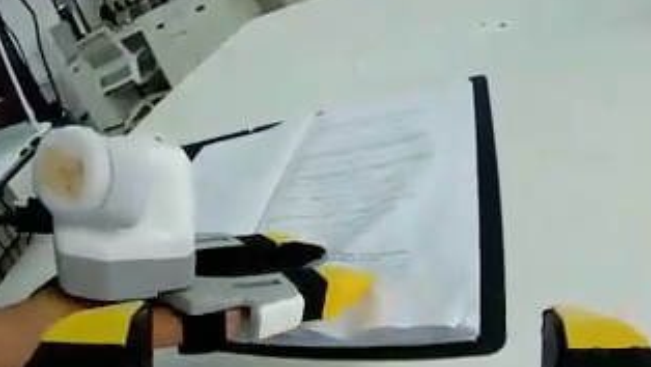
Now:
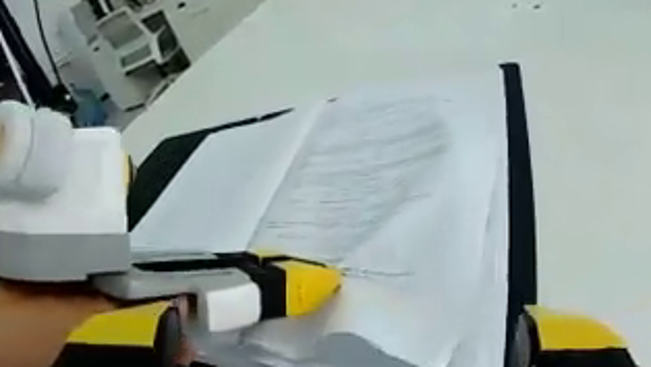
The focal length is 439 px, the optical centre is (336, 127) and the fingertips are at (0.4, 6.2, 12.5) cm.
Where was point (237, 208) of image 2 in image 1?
[238, 206]
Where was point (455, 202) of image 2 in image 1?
[439, 200]
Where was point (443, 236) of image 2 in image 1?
[426, 224]
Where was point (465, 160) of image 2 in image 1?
[446, 164]
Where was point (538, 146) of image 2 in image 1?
[503, 150]
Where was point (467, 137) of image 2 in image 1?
[447, 144]
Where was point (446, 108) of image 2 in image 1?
[428, 119]
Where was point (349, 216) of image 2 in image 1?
[342, 209]
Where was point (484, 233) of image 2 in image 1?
[462, 222]
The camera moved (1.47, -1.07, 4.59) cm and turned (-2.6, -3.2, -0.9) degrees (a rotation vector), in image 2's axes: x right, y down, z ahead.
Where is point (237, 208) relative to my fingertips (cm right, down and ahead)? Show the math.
Match in image 1: (238, 206)
Lens distortion: small
Corrected for the turn = (238, 206) rotated by (2.6, 3.2, 0.9) degrees = (263, 184)
Parallax in x = 263 - 237 = 26 px
Pixels from centre = 263 - 336 = -73 px
Depth = (focal length × move right - pixels from centre × move ahead) / parallax = (439 × 1.47 - (-73) × 4.59) / 26 = (645.33 - (-335.07)) / 26 = 980.4 / 26 = 37.7 cm
Right of the camera ≈ -8.8 cm
Down from the camera ≈ 7.2 cm
From the fingertips = (right, down, depth) - fingertips = (-8.8, 7.2, 37.7) - (0.4, 6.2, 12.5) = (-9.2, 1.0, 25.2) cm
Would closing now pinch that exact spot? no
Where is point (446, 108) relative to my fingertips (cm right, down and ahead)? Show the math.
Match in image 1: (428, 119)
Lens distortion: small
Corrected for the turn = (428, 119) rotated by (2.6, 3.2, 0.9) degrees = (454, 100)
Parallax in x = 454 - 446 = 8 px, too small to triangulate
Depth ≈ 36.6 cm
Right of the camera ≈ 9.4 cm
Down from the camera ≈ -1.6 cm
From the fingertips = (right, down, depth) - fingertips = (9.4, -1.6, 36.6) - (0.4, 6.2, 12.5) = (9.0, -7.8, 24.1) cm
Would closing now pinch that exact spot? no
